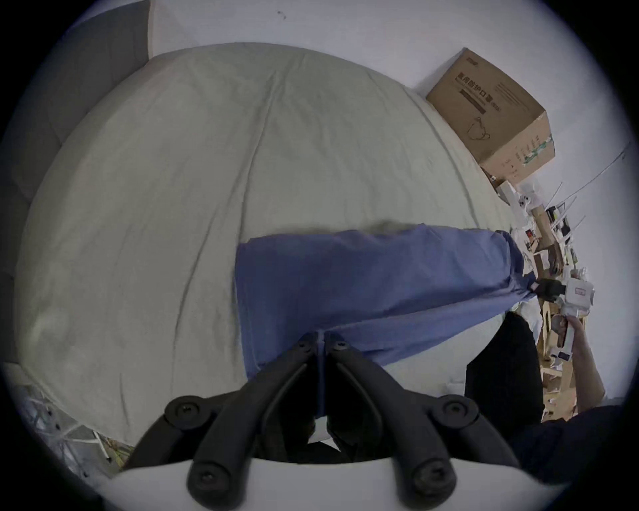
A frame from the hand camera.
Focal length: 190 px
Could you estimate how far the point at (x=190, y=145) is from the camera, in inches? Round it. 7 inches.
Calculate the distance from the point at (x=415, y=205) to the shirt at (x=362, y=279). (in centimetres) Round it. 17 centimetres.
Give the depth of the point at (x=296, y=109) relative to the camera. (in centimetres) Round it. 26 centimetres.
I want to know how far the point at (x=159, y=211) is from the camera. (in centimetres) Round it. 14 centimetres.
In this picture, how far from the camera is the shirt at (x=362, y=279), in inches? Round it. 7 inches.
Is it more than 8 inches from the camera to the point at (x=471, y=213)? Yes.
